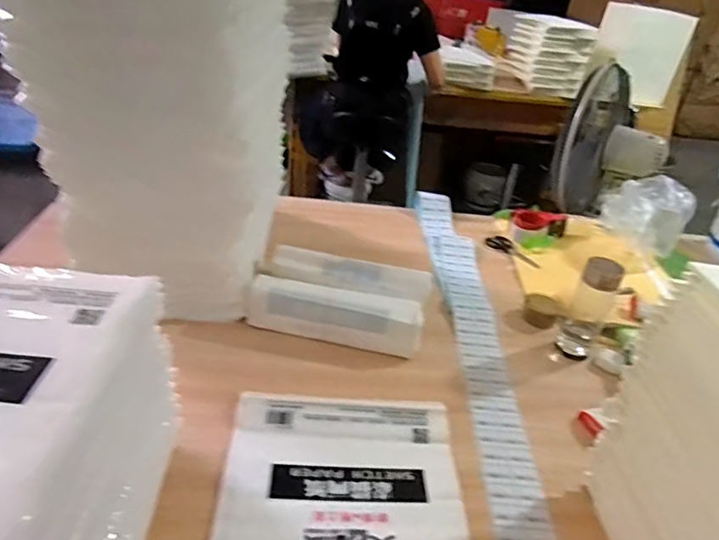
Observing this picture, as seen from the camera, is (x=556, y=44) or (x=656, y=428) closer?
(x=656, y=428)

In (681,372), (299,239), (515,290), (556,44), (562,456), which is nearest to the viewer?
(681,372)

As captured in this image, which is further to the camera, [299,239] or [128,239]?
[299,239]

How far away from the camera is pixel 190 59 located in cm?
85.9

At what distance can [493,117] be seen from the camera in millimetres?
2658

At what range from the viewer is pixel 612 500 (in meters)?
0.68

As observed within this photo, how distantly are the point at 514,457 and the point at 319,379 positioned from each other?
1.042ft

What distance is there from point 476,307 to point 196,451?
0.59 meters

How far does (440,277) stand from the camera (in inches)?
45.70

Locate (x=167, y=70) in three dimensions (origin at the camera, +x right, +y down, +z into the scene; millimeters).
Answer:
(-305, -317, 871)

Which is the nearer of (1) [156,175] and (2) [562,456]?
(2) [562,456]

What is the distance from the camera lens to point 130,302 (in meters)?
0.53

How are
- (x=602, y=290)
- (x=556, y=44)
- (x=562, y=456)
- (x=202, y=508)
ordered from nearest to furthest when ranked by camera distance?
(x=202, y=508) < (x=562, y=456) < (x=602, y=290) < (x=556, y=44)

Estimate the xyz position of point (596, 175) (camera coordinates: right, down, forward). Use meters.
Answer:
(0.669, -0.265, 1.509)

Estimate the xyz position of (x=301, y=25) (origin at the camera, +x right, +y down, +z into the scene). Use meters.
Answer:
(-0.238, -1.008, 2.248)

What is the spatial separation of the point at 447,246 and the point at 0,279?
0.90 metres

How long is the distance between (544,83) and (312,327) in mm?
2185

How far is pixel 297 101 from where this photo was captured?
2.59 meters

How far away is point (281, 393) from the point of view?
2.736 ft

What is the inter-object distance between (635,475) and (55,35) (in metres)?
0.94

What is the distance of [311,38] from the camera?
2346mm

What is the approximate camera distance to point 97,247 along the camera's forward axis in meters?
0.98

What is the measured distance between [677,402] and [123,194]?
0.88 metres
